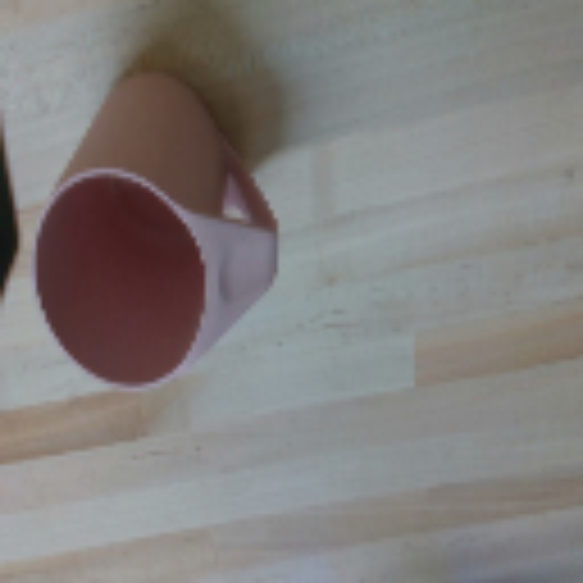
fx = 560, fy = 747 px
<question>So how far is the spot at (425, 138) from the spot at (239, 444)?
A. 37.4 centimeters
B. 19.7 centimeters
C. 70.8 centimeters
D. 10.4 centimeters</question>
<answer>B.</answer>
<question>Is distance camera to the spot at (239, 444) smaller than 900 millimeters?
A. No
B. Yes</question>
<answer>B.</answer>
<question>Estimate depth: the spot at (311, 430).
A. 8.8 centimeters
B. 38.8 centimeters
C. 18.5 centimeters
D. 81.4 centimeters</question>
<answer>B.</answer>
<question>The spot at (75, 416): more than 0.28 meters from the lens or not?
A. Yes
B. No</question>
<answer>A.</answer>
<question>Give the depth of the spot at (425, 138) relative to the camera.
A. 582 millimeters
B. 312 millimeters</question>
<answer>B.</answer>
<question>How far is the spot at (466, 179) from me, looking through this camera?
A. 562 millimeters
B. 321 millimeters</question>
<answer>B.</answer>
